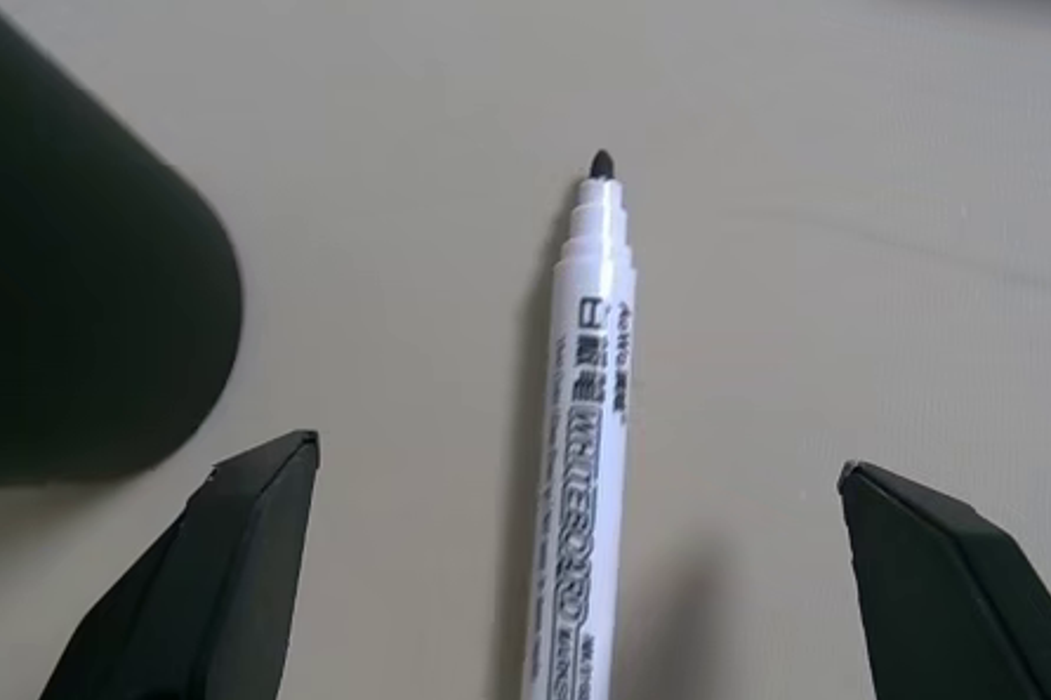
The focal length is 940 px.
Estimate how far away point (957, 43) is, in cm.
15.7
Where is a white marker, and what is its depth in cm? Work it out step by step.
Pixel: (578, 547)
Opposite edges: (538, 499), (623, 505)
Apparent span = √((623 − 538)² + (505 − 499)²) = 85 px
Physical span ≈ 1.4 cm
Distance from the camera = focal length × physical span ÷ apparent span = 940 × 1.4 ÷ 85 = 15.5 cm
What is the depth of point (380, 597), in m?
0.161
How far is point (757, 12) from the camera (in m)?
0.162
